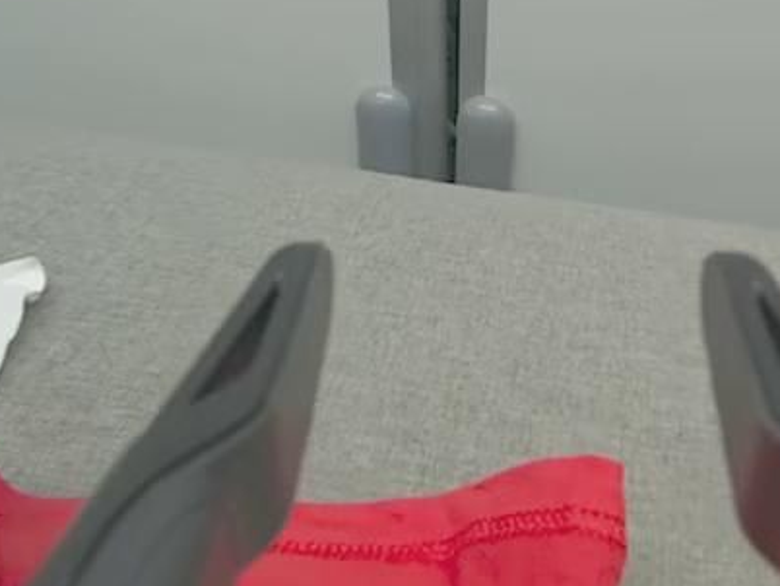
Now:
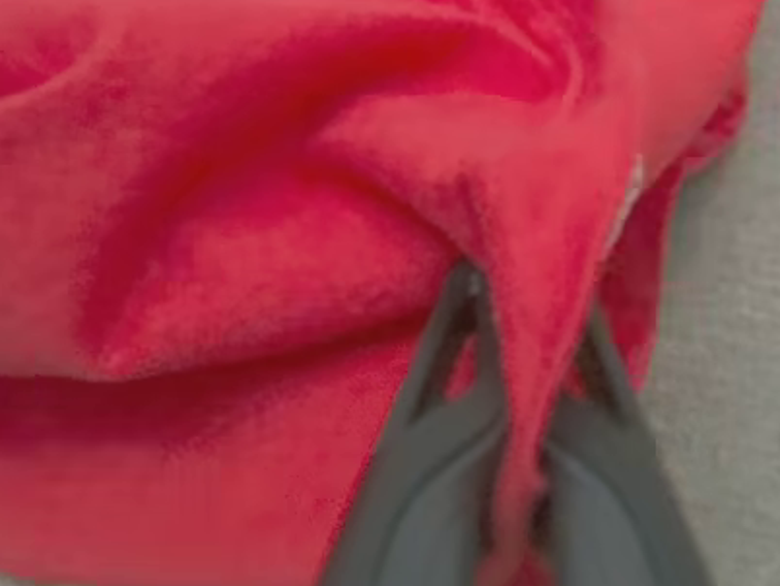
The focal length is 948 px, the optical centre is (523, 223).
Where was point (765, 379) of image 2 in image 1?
out of view
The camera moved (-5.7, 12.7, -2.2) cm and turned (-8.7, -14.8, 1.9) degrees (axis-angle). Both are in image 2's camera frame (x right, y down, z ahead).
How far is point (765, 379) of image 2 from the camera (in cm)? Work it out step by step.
Match in image 1: out of view, so can't triangulate
Depth by eye ~ 15.2 cm
